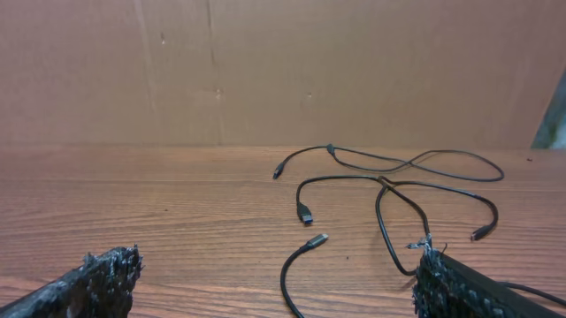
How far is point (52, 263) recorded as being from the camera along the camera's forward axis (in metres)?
0.34

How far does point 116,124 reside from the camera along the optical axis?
2.134 ft

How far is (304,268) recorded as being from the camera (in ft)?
1.07

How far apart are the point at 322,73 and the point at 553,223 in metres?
0.43

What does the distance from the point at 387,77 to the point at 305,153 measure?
0.22m

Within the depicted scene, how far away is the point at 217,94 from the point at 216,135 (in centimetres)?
9.2

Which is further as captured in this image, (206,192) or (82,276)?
(206,192)

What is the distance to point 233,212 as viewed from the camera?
1.384 feet

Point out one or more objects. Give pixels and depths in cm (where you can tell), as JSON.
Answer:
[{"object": "silver-tipped plug", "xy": [316, 238], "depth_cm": 36.1}, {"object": "cables", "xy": [387, 183]}]

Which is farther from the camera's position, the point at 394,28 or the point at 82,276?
the point at 394,28

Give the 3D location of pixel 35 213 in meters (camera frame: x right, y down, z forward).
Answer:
(-0.369, 0.084, 0.429)

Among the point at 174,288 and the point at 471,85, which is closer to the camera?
the point at 174,288

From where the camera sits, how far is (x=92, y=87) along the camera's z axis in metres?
0.62

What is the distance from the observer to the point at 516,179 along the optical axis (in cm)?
49.0

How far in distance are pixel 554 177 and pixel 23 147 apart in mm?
1089

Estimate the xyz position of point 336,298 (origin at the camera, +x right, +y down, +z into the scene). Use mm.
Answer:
(57, 143, 290)

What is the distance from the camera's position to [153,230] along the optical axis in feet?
1.27

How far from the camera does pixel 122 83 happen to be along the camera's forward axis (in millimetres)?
609
